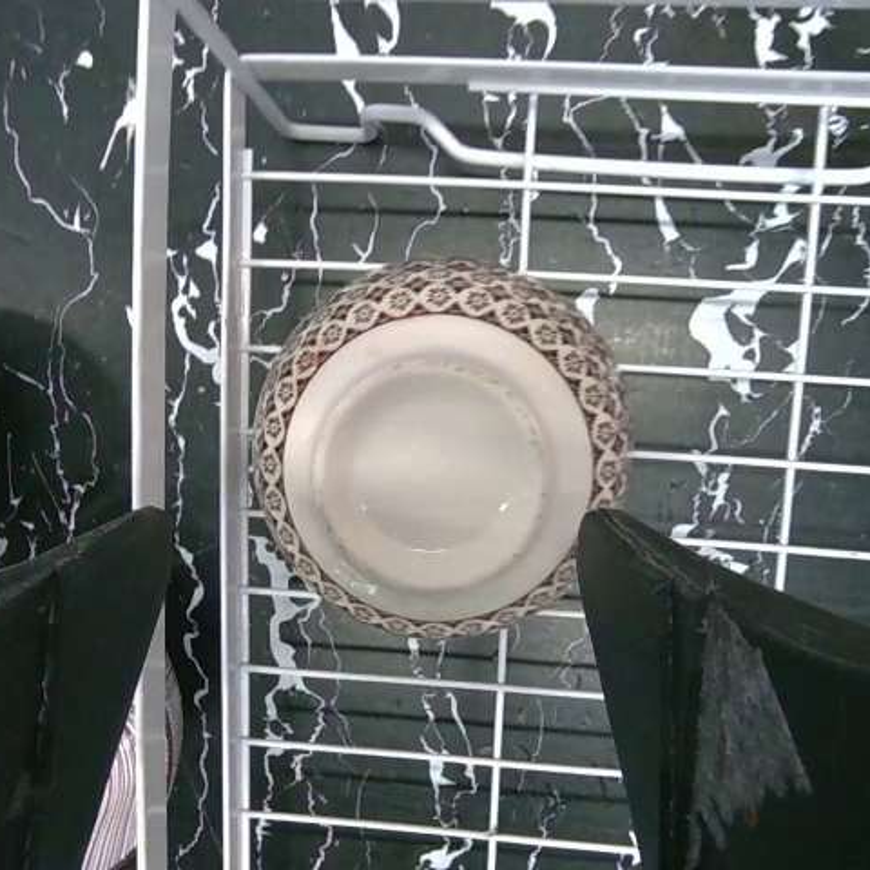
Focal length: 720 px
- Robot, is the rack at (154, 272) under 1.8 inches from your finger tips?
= No.
